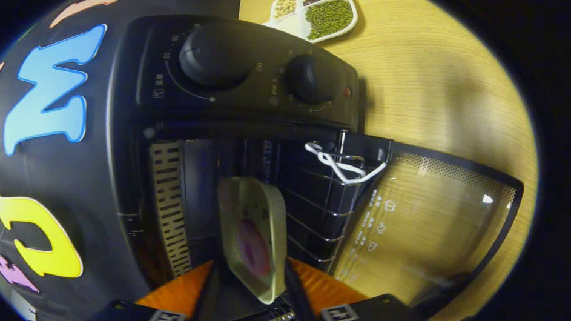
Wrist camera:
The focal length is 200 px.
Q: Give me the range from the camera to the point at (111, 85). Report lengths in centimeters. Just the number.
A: 5.3
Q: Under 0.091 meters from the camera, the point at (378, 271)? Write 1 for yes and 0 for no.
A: 0
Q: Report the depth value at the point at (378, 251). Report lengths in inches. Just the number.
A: 5.7
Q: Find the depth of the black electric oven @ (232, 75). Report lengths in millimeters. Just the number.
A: 77
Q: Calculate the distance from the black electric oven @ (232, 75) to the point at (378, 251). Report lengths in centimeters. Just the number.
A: 18.7
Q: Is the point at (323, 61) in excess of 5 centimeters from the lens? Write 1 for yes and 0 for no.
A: 1
